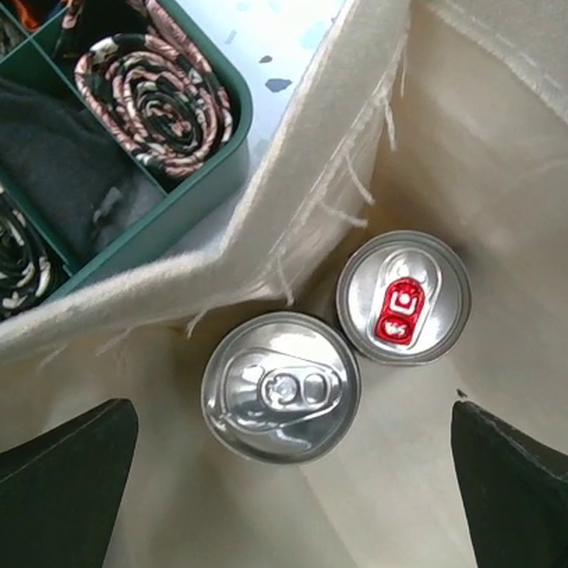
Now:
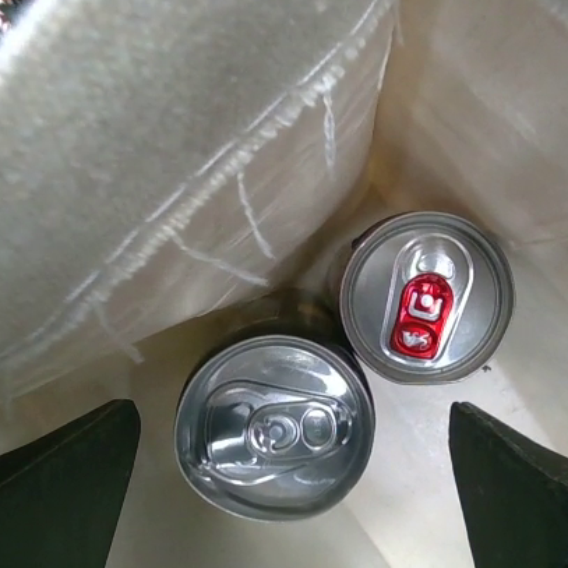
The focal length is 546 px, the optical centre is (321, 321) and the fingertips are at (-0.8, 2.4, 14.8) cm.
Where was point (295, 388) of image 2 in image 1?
[299, 356]
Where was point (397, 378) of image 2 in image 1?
[379, 361]
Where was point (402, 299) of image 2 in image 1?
[385, 297]
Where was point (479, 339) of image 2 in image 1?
[445, 332]
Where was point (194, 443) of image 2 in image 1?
[217, 396]
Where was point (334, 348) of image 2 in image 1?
[331, 327]
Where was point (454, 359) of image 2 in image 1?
[425, 347]
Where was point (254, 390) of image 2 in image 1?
[267, 355]
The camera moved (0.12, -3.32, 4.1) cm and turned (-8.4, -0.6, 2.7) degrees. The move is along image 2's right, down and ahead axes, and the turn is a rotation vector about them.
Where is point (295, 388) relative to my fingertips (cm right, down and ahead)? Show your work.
In image 1: (299, 356)
Lens distortion: small
Without the rotation = (299, 356) rotated by (8.4, 0.6, -2.7) degrees = (304, 277)
Disparity in y = 277 - 388 = -111 px
Pixels from centre = 277 - 321 = -44 px
Depth = (focal length * move down - pixels from centre * move ahead) / disparity = (546 * (-3.32) - (-44) * 4.1) / (-111) = (-1812.72 - (-180.4)) / (-111) = -1632.32 / (-111) = 14.7 cm
Right of the camera = (x - centre x) * depth / focal length = (295 - 321) * 14.7 / 546 = -0.7 cm
Down from the camera = (y - centre y) * depth / focal length = (388 - 321) * 14.7 / 546 = 1.8 cm
From the fingertips = (right, down, depth) - fingertips = (-0.7, 1.8, 14.7) - (-0.8, 2.4, 14.8) = (0.1, -0.6, -0.1) cm
Between the fingers? yes
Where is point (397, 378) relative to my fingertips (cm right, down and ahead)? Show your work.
In image 1: (379, 361)
Lens distortion: small
Without the rotation = (379, 361) rotated by (8.4, 0.6, -2.7) degrees = (385, 278)
Disparity in y = 278 - 378 = -100 px
Pixels from centre = 278 - 321 = -43 px
Depth = (focal length * move down - pixels from centre * move ahead) / disparity = (546 * (-3.32) - (-43) * 4.1) / (-100) = (-1812.72 - (-176.3)) / (-100) = -1636.42 / (-100) = 16.4 cm
Right of the camera = (x - centre x) * depth / focal length = (397 - 321) * 16.4 / 546 = 2.3 cm
Down from the camera = (y - centre y) * depth / focal length = (378 - 321) * 16.4 / 546 = 1.7 cm
From the fingertips = (right, down, depth) - fingertips = (2.3, 1.7, 16.4) - (-0.8, 2.4, 14.8) = (3.1, -0.7, 1.6) cm
Between the fingers? maybe
